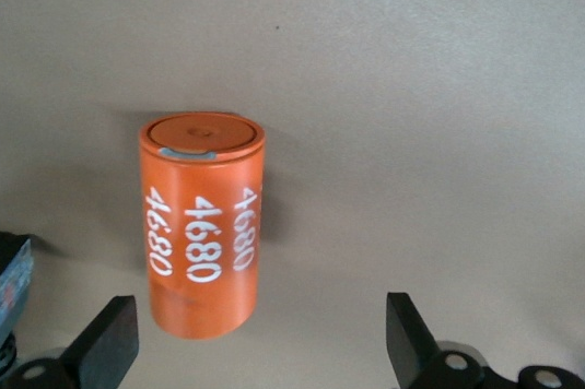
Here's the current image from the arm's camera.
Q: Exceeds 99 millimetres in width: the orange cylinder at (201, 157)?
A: No.
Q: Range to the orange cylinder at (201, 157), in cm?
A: 14.2 centimetres.
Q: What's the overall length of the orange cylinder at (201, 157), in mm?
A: 90 millimetres.
